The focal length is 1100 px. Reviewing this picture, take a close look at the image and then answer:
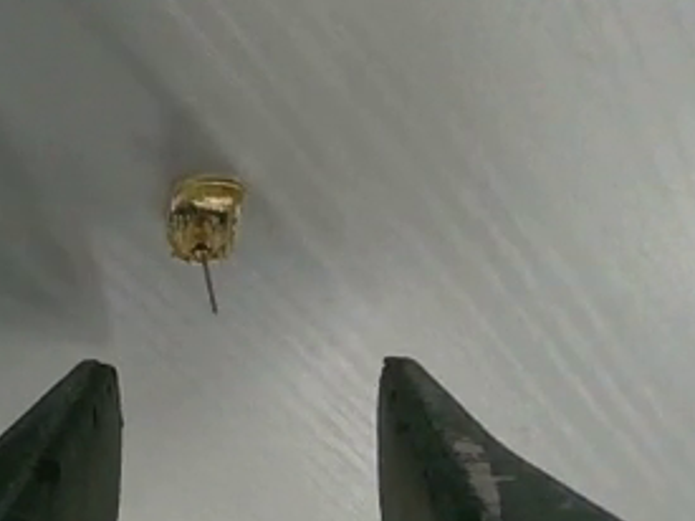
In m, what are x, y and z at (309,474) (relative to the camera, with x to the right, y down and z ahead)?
(-0.007, 0.035, 0.178)

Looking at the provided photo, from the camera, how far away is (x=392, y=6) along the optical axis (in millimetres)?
136

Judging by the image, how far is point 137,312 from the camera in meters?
0.152

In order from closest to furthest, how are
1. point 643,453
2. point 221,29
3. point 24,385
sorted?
1. point 221,29
2. point 24,385
3. point 643,453

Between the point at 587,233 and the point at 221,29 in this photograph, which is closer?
the point at 221,29

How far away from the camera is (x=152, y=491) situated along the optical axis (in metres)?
0.172

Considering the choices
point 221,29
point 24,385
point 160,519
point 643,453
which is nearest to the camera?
point 221,29

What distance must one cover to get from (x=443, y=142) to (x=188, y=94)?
3.6 centimetres

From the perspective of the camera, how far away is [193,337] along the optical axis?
0.513 feet

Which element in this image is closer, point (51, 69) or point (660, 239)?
point (51, 69)

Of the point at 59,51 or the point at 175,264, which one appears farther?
the point at 175,264

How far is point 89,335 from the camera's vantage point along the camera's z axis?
152mm

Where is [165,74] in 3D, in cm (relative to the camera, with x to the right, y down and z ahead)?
(-2.3, -2.3, 13.3)

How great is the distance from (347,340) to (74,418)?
0.189 ft

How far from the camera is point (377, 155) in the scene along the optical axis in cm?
14.8

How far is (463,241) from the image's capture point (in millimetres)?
160

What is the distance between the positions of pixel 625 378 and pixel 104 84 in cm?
10.1

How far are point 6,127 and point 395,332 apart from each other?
0.066m

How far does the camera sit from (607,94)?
15.2cm

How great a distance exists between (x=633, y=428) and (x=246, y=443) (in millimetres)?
69

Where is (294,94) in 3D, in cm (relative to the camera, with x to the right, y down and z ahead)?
(-0.7, -2.1, 13.9)

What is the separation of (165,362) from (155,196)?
0.093ft

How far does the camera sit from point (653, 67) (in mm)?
152
